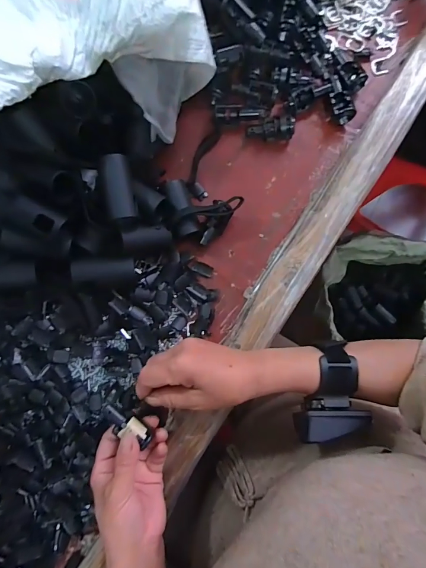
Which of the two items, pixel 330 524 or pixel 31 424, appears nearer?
pixel 330 524

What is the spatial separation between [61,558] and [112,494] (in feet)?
0.507

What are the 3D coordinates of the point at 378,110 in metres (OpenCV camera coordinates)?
(0.193, -0.202, 0.393)

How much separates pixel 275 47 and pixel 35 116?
0.262 metres

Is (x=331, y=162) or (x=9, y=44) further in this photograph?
(x=331, y=162)

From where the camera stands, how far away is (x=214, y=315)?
1.263 feet

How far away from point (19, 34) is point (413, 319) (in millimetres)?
916

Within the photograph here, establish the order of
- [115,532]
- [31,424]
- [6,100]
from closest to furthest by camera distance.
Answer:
[6,100]
[115,532]
[31,424]

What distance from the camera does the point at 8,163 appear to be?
1.011ft

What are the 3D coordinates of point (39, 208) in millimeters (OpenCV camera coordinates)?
(-160, -69, 312)

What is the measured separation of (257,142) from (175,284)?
7.81 inches

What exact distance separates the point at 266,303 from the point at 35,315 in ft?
0.817

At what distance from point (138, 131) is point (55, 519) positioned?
42.6 centimetres

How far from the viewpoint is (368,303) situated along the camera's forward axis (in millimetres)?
840

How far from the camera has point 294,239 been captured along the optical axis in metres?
0.381

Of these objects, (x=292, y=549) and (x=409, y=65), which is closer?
(x=292, y=549)

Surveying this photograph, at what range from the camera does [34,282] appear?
33.9cm

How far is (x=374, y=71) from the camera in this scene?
0.410 meters

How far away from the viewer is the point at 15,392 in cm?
35.9

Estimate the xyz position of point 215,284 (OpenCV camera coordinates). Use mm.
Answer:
(3, 1, 388)

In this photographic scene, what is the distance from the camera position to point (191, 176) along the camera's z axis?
40.1cm

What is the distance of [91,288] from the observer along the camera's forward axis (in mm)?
347

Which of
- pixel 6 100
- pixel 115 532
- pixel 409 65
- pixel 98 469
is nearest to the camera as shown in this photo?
pixel 6 100
